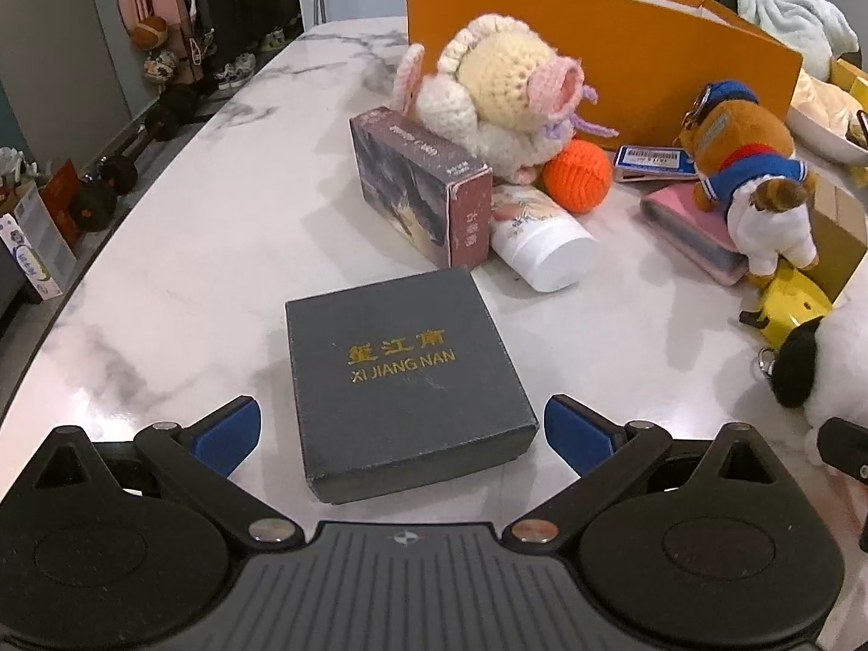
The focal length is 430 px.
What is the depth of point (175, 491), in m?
0.067
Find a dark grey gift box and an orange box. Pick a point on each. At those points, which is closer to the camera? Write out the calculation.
Dark grey gift box: at (405, 372), depth ≈ 13.2 cm
Orange box: at (615, 54), depth ≈ 20.6 cm
Compare the depths: 13.2 < 20.6
Closer: dark grey gift box
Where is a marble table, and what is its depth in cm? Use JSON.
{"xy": [195, 228], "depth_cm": 25.2}
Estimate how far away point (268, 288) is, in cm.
20.8
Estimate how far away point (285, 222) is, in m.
0.247
